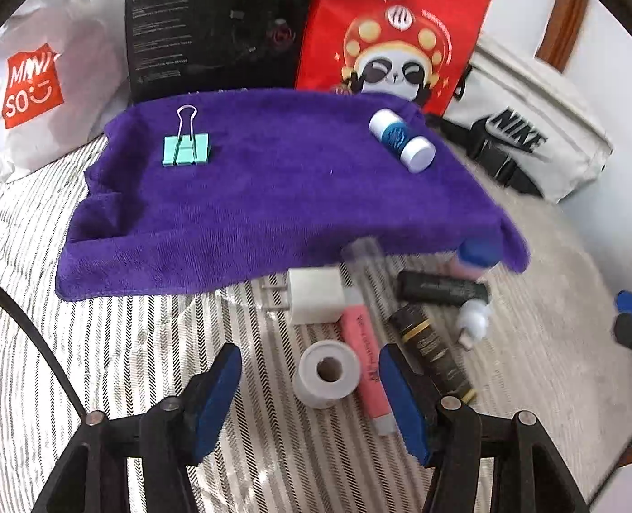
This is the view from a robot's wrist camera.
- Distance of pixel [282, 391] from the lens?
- 5.3 inches, roughly.
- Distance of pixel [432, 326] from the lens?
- 6.4 inches, roughly.
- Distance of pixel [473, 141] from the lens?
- 13.1 inches, roughly.
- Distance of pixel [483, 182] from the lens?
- 12.4 inches, roughly.
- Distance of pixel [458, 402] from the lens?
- 2.8 inches, roughly.
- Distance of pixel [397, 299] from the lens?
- 7.1 inches, roughly.
